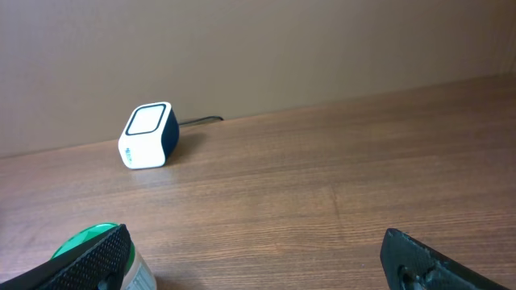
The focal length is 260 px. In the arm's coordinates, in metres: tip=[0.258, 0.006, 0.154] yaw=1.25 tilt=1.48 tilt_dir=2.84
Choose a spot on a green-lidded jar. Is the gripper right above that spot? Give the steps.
Green-lidded jar: pixel (139, 278)
Where the gripper would land: below the image
Offset right in the image ~ -0.125 m
Offset up in the image ~ 0.071 m
Image right, in the arm's axes = (cos(yaw), sin(yaw)) = (cos(1.25), sin(1.25)) = (0.315, 0.949)
Image up, in the arm's axes = (-sin(yaw), cos(yaw)) = (-0.949, 0.315)
Move = offset right * image right + offset up * image up = -0.125 * (0.315, 0.949) + 0.071 * (-0.949, 0.315) = (-0.107, -0.096) m
New position = tip + move = (0.258, 0.006) + (-0.107, -0.096) = (0.151, -0.090) m
Length of the move = sqrt((-0.107)**2 + (-0.096)**2) = 0.144 m
Lined up (within 0.02 m)? 0.144 >= 0.02, so no
